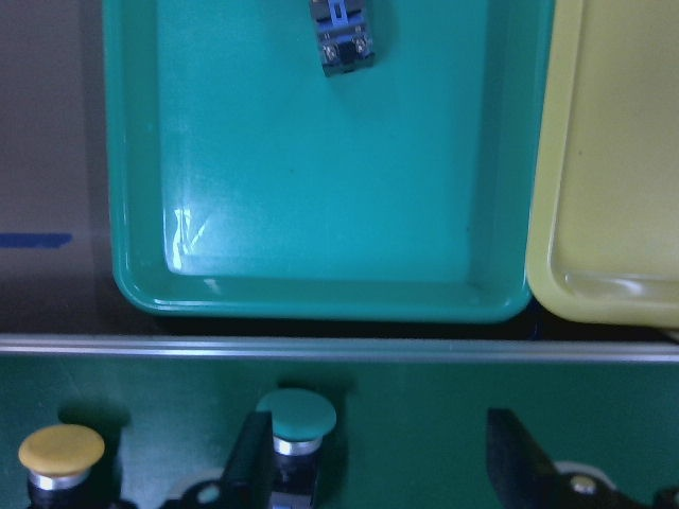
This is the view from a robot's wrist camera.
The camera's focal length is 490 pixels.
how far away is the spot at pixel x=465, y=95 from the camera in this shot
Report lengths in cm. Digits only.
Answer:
29.6
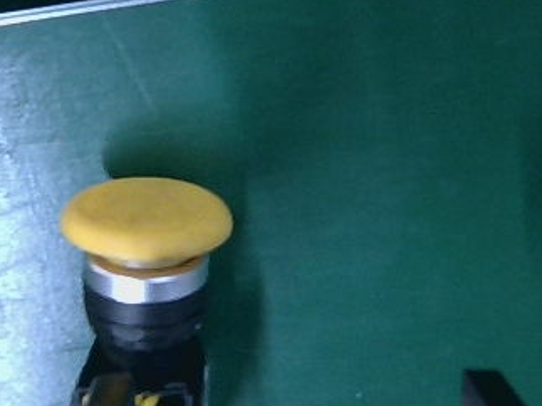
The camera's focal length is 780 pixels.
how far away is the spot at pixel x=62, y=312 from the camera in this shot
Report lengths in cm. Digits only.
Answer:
20.5
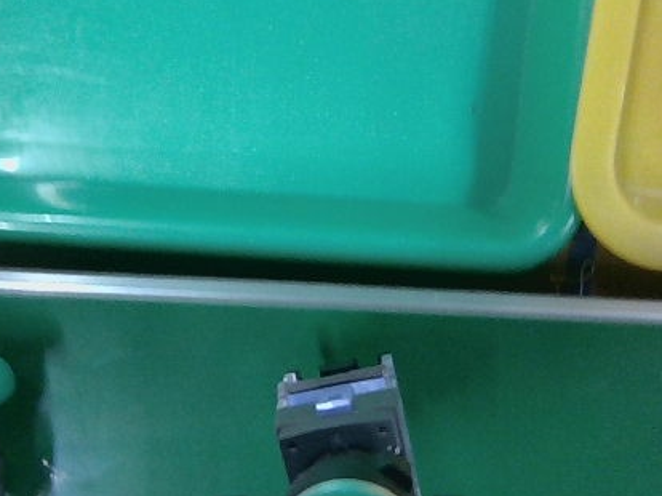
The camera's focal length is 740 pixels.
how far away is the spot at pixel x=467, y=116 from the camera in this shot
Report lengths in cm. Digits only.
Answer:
27.7
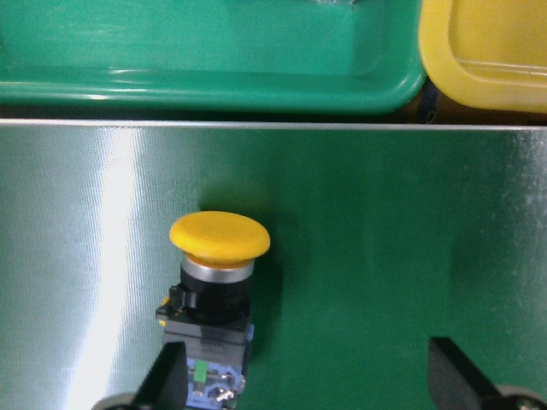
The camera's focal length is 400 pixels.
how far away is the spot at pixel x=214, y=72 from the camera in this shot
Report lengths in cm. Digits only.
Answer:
22.0
